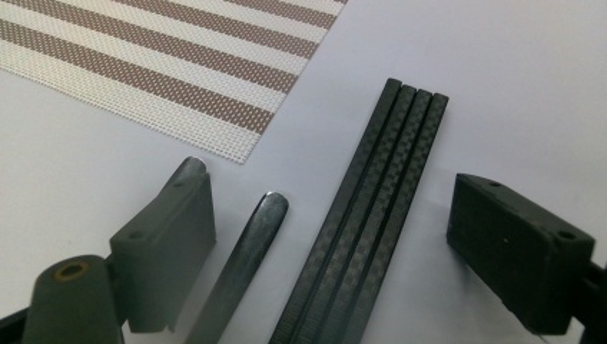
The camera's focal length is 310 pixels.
Q: How much is the distance from the surface at (209, 227) to the surface at (421, 149)?
A: 76 mm
Q: Which is further into the scene, the surface at (421, 149) or the surface at (90, 301)?
A: The surface at (421, 149)
Q: Determine the distance from the surface at (318, 144) to the surface at (596, 254).
A: 96 mm
Q: how far the surface at (537, 311) from the surface at (218, 151)
A: 103 mm
Q: closer to camera: the surface at (218, 151) or the surface at (537, 311)?
A: The surface at (537, 311)
Q: Depth ordering question: the surface at (318, 144) in front of the surface at (209, 227) relative to the camera? Yes or no?
A: No
